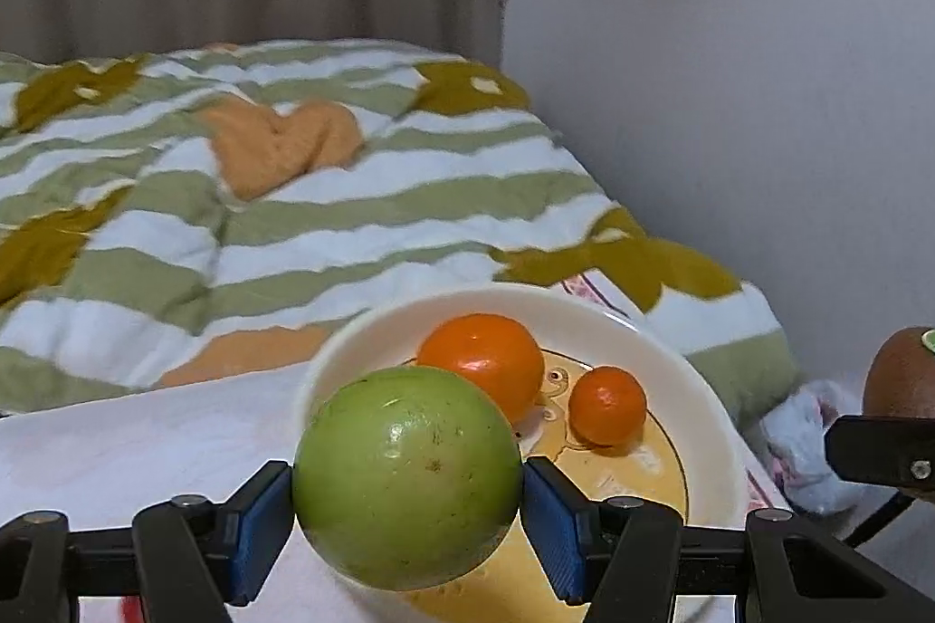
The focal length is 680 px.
<question>From where this photo was taken, how far away is the kiwi at (911, 383) in m?</question>
<answer>Approx. 0.148 metres.</answer>
<question>From where this photo was taken, how far away is the green apple at (408, 468) in m?</question>
<answer>Approx. 0.127 metres.</answer>
<question>From where this photo was taken, how far away is the white bowl at (569, 325) in m?</question>
<answer>Approx. 0.347 metres.</answer>
<question>Quick check: width of the green apple at (408, 468) in m?</question>
<answer>Approx. 0.047 metres.</answer>
<question>Using depth, how far is the white bowl at (569, 325) from the kiwi at (911, 383) in m?</question>
<answer>Approx. 0.207 metres.</answer>
